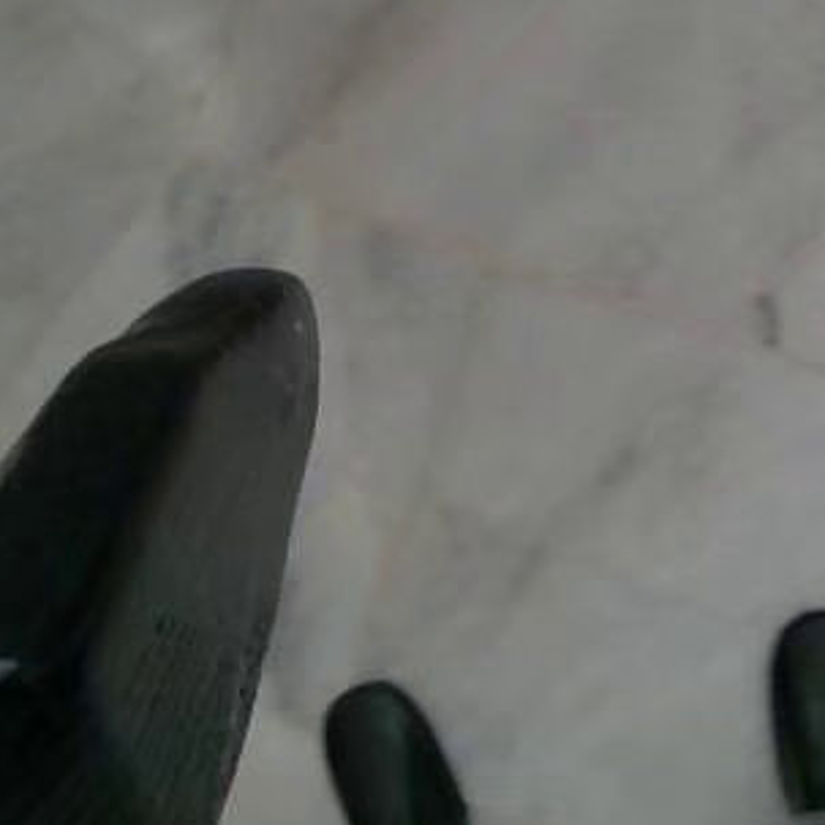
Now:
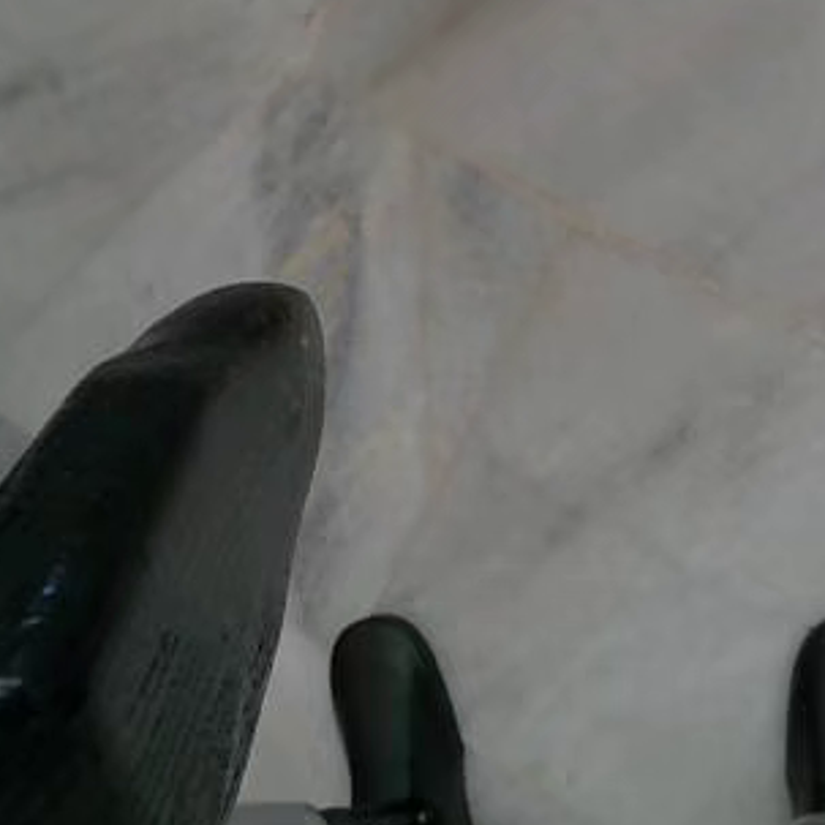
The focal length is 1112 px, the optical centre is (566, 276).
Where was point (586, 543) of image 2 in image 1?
[550, 580]
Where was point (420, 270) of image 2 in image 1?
[346, 335]
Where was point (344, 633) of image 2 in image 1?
[330, 709]
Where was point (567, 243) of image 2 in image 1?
[487, 285]
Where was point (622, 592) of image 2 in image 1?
[592, 623]
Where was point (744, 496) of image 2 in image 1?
[697, 508]
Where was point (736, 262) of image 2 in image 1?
[654, 278]
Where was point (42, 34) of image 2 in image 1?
out of view
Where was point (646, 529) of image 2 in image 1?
[607, 556]
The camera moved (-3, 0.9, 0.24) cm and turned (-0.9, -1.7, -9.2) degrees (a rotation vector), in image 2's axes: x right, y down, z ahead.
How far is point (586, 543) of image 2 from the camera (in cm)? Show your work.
In image 1: (550, 580)
Lens distortion: small
With the camera's turn undone = (550, 580) rotated by (0.9, 1.7, 9.2) degrees = (536, 557)
Disparity in x = 536 - 586 = -50 px
Pixels from centre = 536 - 566 = -30 px
Depth = (focal length · move right - pixels from centre · move ahead) / disparity = (1112 · (-3) - (-30) · 0.24) / (-50) = (-3336 - (-7.2)) / (-50) = -3328.8 / (-50) = 66.6 cm
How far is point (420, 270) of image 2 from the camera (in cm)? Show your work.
In image 1: (346, 335)
Lens distortion: small
With the camera's turn undone = (346, 335) rotated by (0.9, 1.7, 9.2) degrees = (375, 284)
Disparity in x = 375 - 420 = -45 px
Pixels from centre = 375 - 566 = -191 px
Depth = (focal length · move right - pixels from centre · move ahead) / disparity = (1112 · (-3) - (-191) · 0.24) / (-45) = (-3336 - (-45.84)) / (-45) = -3290.16 / (-45) = 73.1 cm
